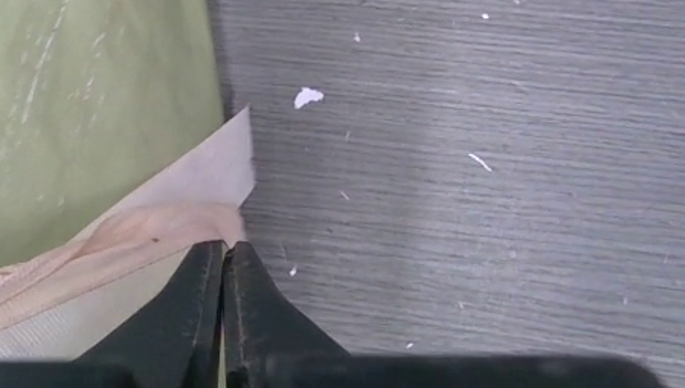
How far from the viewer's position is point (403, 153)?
24.2 cm

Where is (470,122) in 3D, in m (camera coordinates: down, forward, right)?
(-0.025, 0.243, 0.044)

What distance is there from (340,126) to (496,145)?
0.06 meters

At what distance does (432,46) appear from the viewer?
23.9 cm

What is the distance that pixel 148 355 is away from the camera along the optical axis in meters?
0.08

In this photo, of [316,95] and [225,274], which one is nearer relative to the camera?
[225,274]

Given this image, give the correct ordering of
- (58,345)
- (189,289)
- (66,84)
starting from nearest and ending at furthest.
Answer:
1. (189,289)
2. (58,345)
3. (66,84)

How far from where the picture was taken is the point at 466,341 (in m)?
0.25

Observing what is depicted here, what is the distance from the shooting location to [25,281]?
0.677ft

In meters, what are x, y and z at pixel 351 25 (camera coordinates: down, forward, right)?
(-0.060, 0.237, 0.003)

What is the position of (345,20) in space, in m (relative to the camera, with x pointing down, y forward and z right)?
(-0.062, 0.237, 0.000)

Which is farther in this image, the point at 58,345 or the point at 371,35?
the point at 371,35

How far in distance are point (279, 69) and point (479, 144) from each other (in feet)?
0.25

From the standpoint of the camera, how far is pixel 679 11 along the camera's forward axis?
244 millimetres

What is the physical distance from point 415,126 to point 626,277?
3.57 inches

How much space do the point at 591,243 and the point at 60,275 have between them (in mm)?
184

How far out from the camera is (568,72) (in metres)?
0.24

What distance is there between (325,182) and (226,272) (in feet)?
0.40

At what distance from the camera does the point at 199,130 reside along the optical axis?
234mm

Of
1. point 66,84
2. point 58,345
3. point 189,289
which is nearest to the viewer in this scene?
point 189,289

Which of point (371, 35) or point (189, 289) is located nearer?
point (189, 289)

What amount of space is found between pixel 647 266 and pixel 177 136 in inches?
6.78

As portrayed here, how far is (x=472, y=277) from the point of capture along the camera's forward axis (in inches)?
9.72
